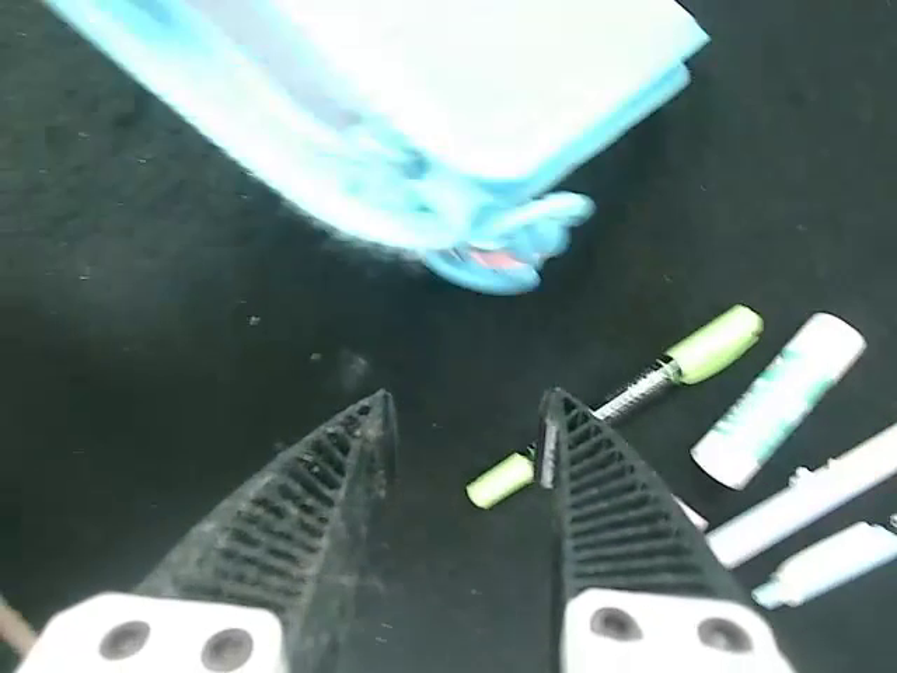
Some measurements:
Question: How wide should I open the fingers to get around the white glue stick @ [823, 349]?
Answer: 0.027 meters

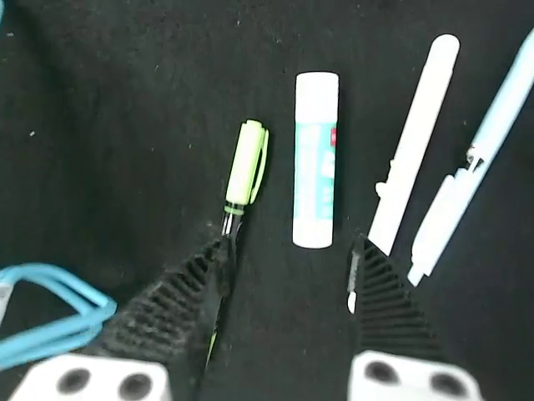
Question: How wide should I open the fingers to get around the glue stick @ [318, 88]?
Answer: 0.019 meters

